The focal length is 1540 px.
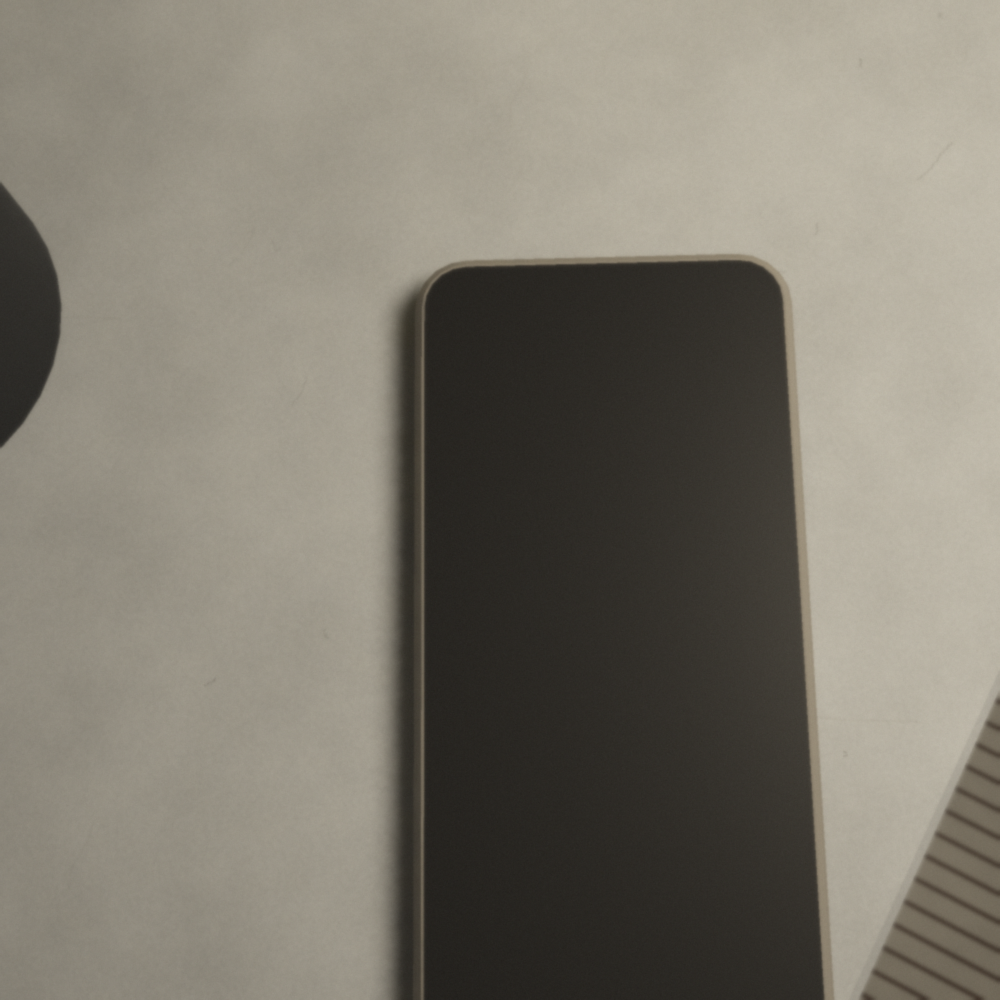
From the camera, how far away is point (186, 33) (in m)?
0.329

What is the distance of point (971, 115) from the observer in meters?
0.318

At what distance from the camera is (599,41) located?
0.325m

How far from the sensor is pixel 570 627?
0.287 metres

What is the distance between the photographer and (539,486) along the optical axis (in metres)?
0.294

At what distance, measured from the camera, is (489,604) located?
0.289 m

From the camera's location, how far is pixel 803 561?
11.38 inches

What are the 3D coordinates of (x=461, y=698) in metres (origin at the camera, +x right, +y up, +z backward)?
(-0.007, -0.037, -0.285)

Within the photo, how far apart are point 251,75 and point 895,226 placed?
13.8 centimetres

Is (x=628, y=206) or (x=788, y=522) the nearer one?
(x=788, y=522)

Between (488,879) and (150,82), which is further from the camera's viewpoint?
(150,82)

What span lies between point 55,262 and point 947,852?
3.253 feet

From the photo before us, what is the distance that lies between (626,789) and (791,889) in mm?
34

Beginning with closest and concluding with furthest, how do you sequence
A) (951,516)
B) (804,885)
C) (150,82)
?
(804,885), (951,516), (150,82)

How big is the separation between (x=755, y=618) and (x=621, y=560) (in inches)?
1.07

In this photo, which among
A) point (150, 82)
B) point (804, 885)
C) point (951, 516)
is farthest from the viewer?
point (150, 82)

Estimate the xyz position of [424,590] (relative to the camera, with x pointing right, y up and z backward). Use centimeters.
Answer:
(-1.4, -1.7, -29.0)

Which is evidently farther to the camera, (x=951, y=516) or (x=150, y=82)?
(x=150, y=82)

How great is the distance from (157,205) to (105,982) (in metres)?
0.154

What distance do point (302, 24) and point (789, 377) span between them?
0.424ft

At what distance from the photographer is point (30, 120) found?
326 mm

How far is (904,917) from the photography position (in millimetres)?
1145

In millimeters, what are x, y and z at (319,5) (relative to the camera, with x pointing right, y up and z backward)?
(-39, 106, -330)
